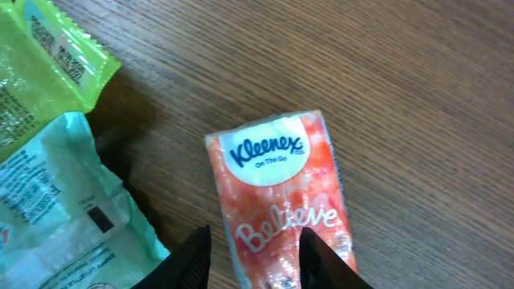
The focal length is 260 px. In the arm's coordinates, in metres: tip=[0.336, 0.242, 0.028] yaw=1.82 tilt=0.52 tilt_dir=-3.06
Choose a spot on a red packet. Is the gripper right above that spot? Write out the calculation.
Red packet: at (277, 173)
Where the gripper would land: (252, 233)
Offset right in the image ~ 0.010 m
Offset up in the image ~ 0.023 m
Image right, in the arm's axes = (cos(yaw), sin(yaw)) = (cos(1.82), sin(1.82)) = (-0.247, 0.969)
Image up, in the arm's axes = (-sin(yaw), cos(yaw)) = (-0.969, -0.247)
Move = offset right * image right + offset up * image up = 0.010 * (-0.247, 0.969) + 0.023 * (-0.969, -0.247) = (-0.025, 0.004) m
Goal = tip + move = (0.336, 0.242) + (-0.025, 0.004) = (0.311, 0.246) m
Distance to move = sqrt((-0.025)**2 + 0.004**2) = 0.025 m
Lined up (within 0.02 m)? 0.025 >= 0.02, so no
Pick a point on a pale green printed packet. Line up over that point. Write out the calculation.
Pale green printed packet: at (79, 241)
Where the gripper would land: (252, 233)
Offset right in the image ~ -0.064 m
Offset up in the image ~ -0.001 m
Image right, in the arm's axes = (cos(yaw), sin(yaw)) = (cos(1.82), sin(1.82)) = (-0.247, 0.969)
Image up, in the arm's axes = (-sin(yaw), cos(yaw)) = (-0.969, -0.247)
Move = offset right * image right + offset up * image up = -0.064 * (-0.247, 0.969) + (-0.001) * (-0.969, -0.247) = (0.017, -0.062) m
Goal = tip + move = (0.336, 0.242) + (0.017, -0.062) = (0.353, 0.180) m
Distance to move = sqrt(0.017**2 + (-0.062)**2) = 0.064 m
Lined up before moving (within 0.02 m)? 0.064 >= 0.02, so no
